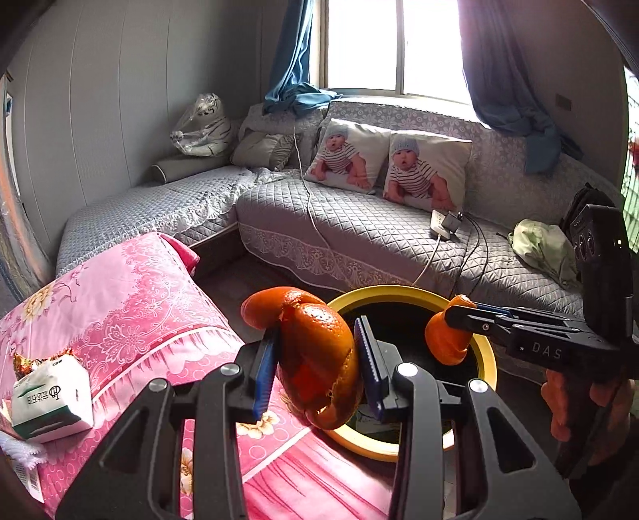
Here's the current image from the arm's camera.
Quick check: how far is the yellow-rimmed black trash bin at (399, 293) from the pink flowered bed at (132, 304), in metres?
Approx. 0.421m.
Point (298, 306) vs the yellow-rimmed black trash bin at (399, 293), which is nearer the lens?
Point (298, 306).
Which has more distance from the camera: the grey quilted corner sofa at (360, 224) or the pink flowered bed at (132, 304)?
The grey quilted corner sofa.
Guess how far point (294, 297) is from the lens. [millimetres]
Approx. 108mm.
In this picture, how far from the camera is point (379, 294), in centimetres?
Approx. 37.8cm.
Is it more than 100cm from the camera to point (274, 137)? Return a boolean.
True
